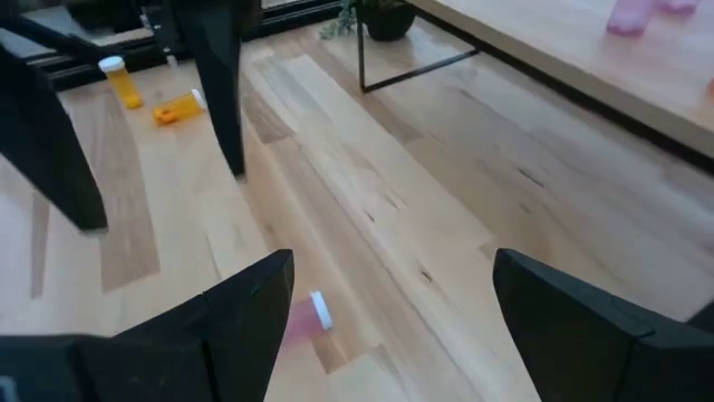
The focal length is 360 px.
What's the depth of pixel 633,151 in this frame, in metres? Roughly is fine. approx. 0.37 m
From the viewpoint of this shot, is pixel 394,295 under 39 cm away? yes
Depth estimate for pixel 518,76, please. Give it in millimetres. approx. 491 mm
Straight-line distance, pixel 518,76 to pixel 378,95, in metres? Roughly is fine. approx. 0.20 m
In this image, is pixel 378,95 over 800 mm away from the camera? no
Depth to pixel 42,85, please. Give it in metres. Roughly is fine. approx. 0.13 m
